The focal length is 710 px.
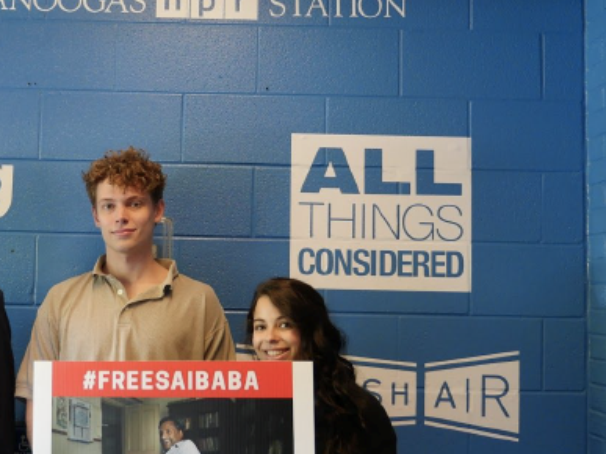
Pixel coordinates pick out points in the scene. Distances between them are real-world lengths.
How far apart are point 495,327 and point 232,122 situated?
115 cm

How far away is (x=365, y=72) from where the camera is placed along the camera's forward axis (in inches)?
102

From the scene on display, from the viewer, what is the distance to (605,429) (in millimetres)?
2537

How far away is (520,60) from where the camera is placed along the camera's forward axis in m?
2.68

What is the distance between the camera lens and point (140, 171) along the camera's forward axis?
6.44 ft

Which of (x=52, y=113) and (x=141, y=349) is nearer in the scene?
(x=141, y=349)

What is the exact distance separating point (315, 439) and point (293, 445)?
0.15 metres

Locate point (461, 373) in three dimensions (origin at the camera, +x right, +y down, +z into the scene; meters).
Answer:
(0.53, 0.50, 2.55)

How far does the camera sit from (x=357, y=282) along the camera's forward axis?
8.26 ft

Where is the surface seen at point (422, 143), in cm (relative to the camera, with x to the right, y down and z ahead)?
(41, -29, 259)

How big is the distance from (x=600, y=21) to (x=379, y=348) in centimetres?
136

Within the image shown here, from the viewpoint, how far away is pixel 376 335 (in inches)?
99.2

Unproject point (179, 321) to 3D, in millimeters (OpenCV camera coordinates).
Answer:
(-351, 269, 1996)

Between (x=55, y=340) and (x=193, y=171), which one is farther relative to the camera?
(x=193, y=171)

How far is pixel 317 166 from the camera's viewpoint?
2.52 m

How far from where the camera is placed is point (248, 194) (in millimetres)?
2485

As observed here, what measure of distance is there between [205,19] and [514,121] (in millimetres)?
1144

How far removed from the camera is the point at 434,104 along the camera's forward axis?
8.57 feet

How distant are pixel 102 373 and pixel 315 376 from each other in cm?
53

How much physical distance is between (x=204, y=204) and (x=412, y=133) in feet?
2.52

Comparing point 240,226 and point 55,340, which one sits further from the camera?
point 240,226
